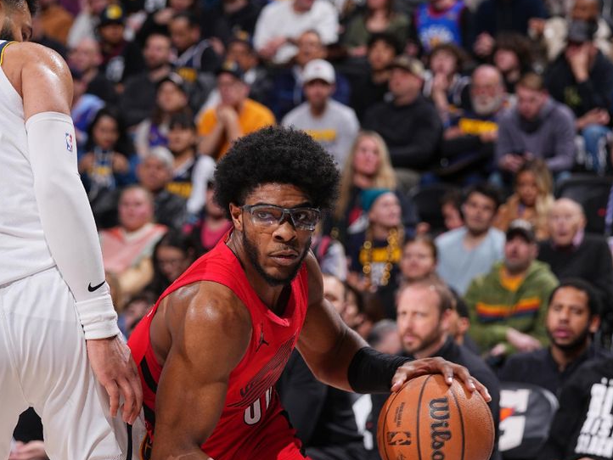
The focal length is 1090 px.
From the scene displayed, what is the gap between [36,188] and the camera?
307cm

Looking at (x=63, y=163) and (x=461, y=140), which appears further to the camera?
(x=461, y=140)

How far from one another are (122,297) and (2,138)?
4543mm

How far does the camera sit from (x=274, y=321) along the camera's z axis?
3395 mm

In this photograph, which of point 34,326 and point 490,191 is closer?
point 34,326

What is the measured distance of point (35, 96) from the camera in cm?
312

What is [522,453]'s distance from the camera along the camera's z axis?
573 centimetres

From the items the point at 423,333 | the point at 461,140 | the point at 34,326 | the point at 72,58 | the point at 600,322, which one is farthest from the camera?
the point at 72,58

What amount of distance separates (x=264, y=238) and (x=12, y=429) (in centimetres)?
93

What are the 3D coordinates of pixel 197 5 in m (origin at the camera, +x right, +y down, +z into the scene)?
(-1.30, -2.67, 12.93)

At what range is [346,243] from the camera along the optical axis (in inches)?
339

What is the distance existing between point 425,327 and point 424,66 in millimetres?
6346

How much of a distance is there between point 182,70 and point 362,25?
6.61 feet

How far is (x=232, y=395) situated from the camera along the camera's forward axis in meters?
3.42

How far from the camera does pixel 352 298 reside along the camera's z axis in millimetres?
6883

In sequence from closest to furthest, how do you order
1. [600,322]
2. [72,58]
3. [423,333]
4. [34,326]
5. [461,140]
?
1. [34,326]
2. [423,333]
3. [600,322]
4. [461,140]
5. [72,58]

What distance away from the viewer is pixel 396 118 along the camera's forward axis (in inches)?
394

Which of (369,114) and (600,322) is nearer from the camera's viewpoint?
(600,322)

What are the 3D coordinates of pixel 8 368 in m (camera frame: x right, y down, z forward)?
(-0.84, 0.39, 3.05)

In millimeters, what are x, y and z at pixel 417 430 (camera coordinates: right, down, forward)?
(350, 634, 3432)

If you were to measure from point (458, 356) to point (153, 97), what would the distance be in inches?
277

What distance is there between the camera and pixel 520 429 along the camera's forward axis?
5.79 m

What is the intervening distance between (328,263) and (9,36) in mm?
4708
